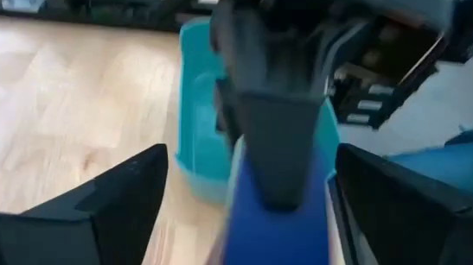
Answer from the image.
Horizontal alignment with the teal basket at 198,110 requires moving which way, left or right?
left

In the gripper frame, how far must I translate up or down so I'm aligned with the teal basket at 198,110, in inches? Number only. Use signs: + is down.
2.4

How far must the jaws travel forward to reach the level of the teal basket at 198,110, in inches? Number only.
9.1

